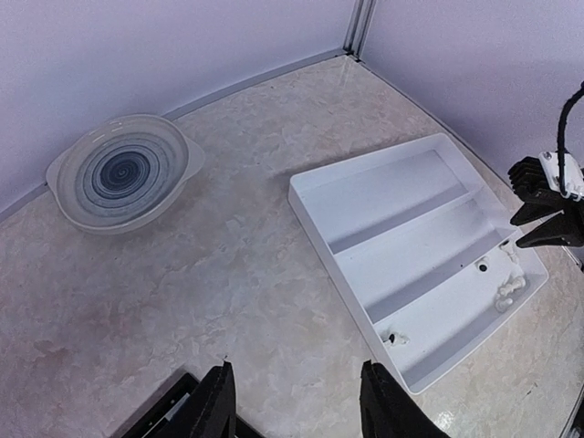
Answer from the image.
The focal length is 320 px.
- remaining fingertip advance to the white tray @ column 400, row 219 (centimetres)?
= 29.1
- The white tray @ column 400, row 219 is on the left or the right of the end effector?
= right
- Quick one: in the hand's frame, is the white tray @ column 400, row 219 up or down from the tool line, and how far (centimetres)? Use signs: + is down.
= 8.5
